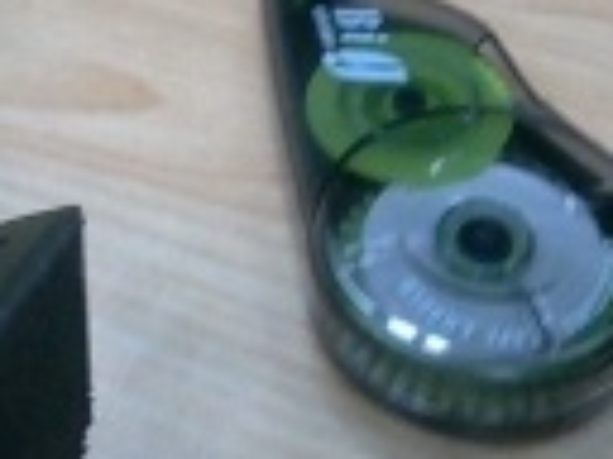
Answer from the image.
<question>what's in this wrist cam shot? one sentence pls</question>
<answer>A blurry close-up of a see-through tape dispenser with a green and a pale grey wheel on a light wood-grain surface, with a dark angular object at the left edge.</answer>
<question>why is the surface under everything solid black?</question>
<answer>It isn't black, it's a pale wood-grain surface.</answer>
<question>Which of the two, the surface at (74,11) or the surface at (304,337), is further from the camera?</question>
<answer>the surface at (74,11)</answer>
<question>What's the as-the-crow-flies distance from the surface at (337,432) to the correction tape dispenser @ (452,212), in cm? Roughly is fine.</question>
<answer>3 cm</answer>
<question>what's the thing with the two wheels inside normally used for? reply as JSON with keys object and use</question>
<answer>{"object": "correction tape dispenser", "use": "covering written or printed mistakes with a strip of tape"}</answer>
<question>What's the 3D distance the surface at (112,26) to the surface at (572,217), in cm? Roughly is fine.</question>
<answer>9 cm</answer>
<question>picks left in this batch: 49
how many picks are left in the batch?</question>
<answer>49 picks</answer>
